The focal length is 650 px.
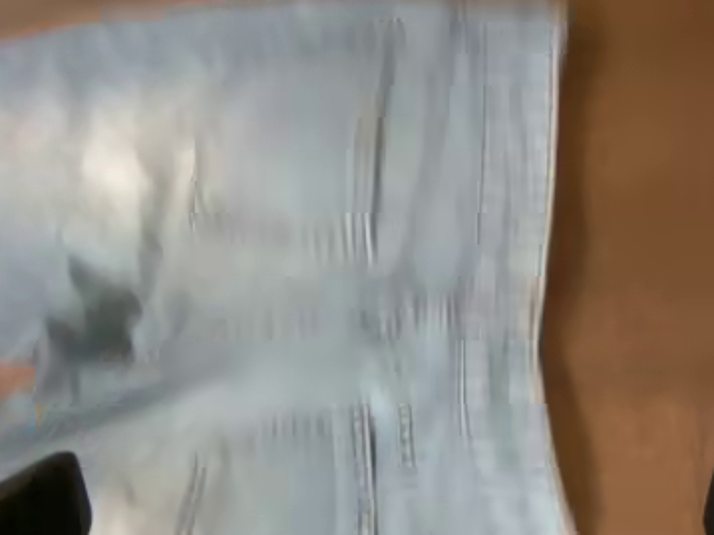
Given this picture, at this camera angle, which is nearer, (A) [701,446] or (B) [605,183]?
(A) [701,446]

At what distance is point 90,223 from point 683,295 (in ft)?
1.178

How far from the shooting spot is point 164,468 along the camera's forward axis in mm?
392

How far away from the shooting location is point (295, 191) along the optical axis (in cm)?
38.1

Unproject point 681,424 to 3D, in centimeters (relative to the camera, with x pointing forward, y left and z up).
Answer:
(28.5, -14.9, -7.2)

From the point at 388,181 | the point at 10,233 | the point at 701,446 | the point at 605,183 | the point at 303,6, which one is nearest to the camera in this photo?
the point at 701,446

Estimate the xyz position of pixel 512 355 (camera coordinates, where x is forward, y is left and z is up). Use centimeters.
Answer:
(32.0, -7.8, -4.4)

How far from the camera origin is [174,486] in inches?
15.28

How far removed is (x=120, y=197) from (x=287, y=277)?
0.135 metres

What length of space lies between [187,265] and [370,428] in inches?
5.99

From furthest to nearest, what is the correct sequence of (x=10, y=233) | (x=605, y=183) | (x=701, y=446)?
(x=10, y=233) → (x=605, y=183) → (x=701, y=446)

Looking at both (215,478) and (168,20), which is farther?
(168,20)

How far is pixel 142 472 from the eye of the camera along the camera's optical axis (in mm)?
398

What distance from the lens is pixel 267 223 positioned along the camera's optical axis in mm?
386

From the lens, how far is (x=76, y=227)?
0.439 metres

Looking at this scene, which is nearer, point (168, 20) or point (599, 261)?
point (599, 261)

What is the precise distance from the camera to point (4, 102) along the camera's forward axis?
0.464 meters

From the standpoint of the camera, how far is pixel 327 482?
35.0 centimetres

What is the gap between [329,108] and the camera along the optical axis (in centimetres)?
37.9

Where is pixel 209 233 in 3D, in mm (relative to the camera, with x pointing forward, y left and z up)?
(401, 88, 21)

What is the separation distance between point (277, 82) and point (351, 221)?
0.336ft

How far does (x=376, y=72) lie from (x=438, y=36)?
0.133 feet

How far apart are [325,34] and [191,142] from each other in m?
0.107
